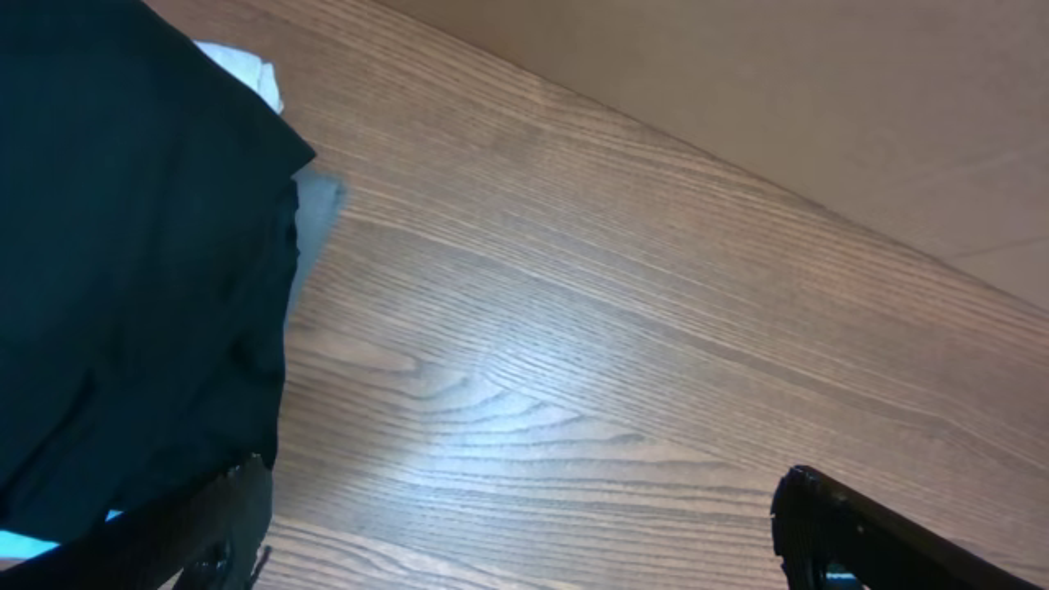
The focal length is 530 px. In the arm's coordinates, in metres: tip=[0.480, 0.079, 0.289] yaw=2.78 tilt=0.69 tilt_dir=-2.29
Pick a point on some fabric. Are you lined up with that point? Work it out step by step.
Fabric: at (148, 236)
Going straight down, the gripper lands at: (405, 417)
Error right in the picture ~ -0.117 m
Error up in the picture ~ 0.078 m
Picture right, in the arm's axes = (cos(yaw), sin(yaw)) = (cos(2.78), sin(2.78)) = (-0.935, 0.354)
Picture up, in the arm's axes = (-sin(yaw), cos(yaw)) = (-0.354, -0.935)
Move = error right * picture right + error up * picture up = -0.117 * (-0.935, 0.354) + 0.078 * (-0.354, -0.935) = (0.082, -0.114) m
Goal = tip + move = (0.480, 0.079) + (0.082, -0.114) = (0.562, -0.035) m
Length of the move = sqrt(0.082**2 + (-0.114)**2) = 0.140 m
Lined up (within 0.02 m)? 0.140 >= 0.02, so no
